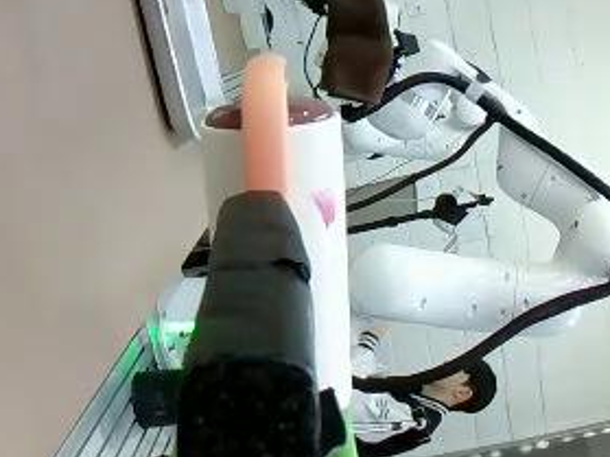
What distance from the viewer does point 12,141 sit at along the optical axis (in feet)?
1.600

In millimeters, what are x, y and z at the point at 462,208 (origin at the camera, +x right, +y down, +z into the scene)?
(582, -70, 2891)

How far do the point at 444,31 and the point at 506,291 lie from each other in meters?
3.260

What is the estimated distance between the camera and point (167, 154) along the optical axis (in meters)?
0.872

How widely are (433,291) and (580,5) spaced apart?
3.464 meters

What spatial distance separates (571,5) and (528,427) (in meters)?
2.432

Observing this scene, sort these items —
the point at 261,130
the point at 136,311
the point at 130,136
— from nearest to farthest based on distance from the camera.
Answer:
the point at 261,130 → the point at 136,311 → the point at 130,136

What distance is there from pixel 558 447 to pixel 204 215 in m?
4.131

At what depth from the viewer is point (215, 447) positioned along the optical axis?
96mm

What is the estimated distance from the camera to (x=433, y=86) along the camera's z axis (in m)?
1.288

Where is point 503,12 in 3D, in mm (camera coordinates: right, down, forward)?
(1100, -1155, 4117)

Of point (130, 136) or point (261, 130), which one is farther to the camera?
point (130, 136)

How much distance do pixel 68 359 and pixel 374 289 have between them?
25.76 inches

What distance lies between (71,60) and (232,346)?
1.881ft

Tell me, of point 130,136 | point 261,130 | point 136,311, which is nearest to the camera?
point 261,130

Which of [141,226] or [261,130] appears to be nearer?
[261,130]

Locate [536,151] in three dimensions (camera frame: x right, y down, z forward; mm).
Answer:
(377, -120, 1246)

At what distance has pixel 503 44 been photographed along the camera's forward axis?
163.43 inches

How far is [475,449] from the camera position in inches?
181.67

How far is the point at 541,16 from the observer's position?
409.4 centimetres

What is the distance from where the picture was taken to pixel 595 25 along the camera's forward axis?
4.062m

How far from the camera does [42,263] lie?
503mm
